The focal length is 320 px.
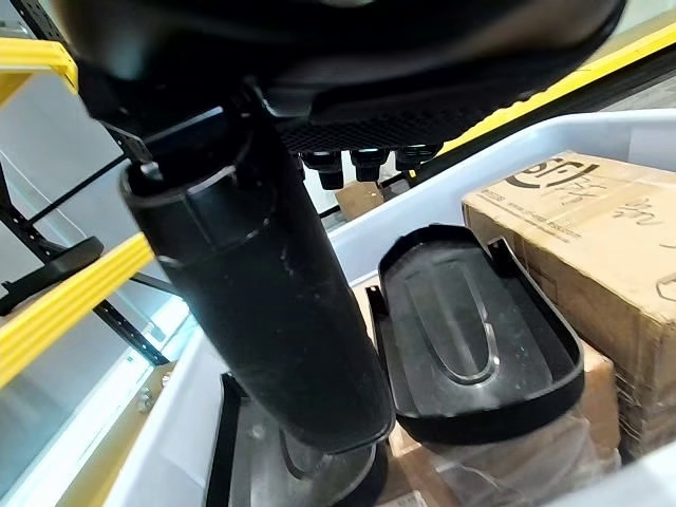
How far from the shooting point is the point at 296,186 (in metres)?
0.061

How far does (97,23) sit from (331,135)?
0.130 feet

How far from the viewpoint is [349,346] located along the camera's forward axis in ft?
0.234

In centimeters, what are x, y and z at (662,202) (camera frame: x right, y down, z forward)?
(21.5, -3.9, 20.7)

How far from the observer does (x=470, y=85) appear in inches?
1.95

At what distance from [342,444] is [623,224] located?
0.238 metres

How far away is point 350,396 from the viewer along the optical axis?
75 mm

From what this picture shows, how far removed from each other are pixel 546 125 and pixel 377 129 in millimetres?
414

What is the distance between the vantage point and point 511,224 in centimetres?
26.8

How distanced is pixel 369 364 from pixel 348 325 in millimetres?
14

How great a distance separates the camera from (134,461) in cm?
24.0

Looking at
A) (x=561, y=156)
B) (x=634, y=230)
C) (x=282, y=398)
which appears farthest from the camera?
(x=561, y=156)

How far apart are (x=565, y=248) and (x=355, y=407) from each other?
0.209 meters

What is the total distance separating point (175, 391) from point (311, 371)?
0.299 meters

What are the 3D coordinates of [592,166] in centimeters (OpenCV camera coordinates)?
(22.6, -8.4, 28.1)

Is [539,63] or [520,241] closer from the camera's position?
[539,63]

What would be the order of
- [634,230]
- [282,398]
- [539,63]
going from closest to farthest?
[539,63], [282,398], [634,230]

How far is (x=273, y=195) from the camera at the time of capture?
0.183ft

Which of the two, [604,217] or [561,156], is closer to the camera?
[604,217]

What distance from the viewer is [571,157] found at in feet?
1.011

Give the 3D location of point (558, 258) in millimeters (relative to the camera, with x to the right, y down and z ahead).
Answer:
(148, -2, 212)

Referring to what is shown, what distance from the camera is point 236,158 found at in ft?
0.171
